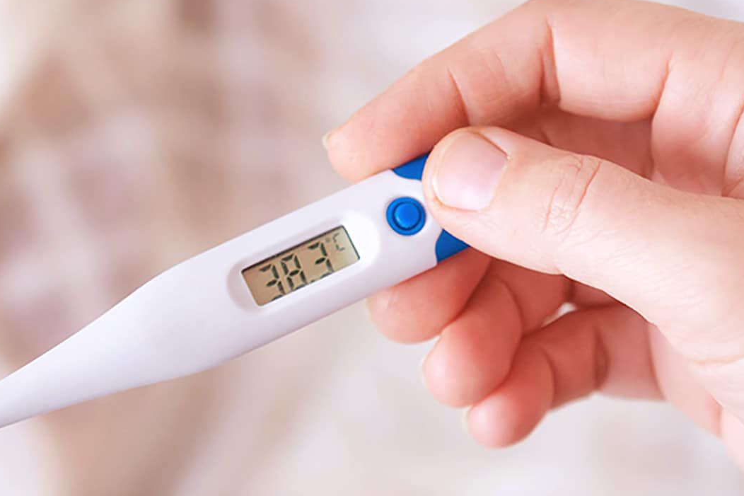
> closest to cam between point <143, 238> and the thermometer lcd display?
The thermometer lcd display
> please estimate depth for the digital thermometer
Approximately 26.9 centimeters
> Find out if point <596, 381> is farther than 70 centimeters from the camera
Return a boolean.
False
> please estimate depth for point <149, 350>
Approximately 26.7 centimeters
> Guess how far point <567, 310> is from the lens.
Approximately 33.9 centimeters
